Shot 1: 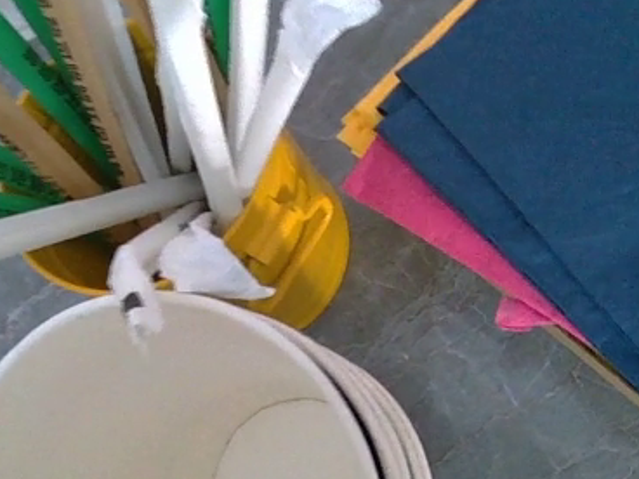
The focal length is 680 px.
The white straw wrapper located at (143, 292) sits 110 mm from the camera.
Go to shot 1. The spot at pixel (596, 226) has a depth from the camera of 215 mm.
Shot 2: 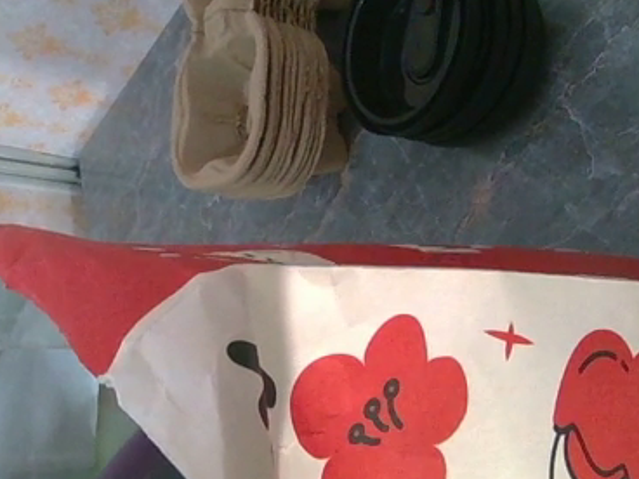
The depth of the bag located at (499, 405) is 127 mm.
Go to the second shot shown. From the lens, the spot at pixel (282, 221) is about 504 mm away.
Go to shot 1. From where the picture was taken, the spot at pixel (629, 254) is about 212 mm away.
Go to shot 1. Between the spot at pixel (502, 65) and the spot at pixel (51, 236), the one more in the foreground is the spot at pixel (51, 236).
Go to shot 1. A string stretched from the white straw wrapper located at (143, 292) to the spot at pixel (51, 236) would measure 101 mm.
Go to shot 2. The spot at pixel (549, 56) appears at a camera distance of 345 mm.
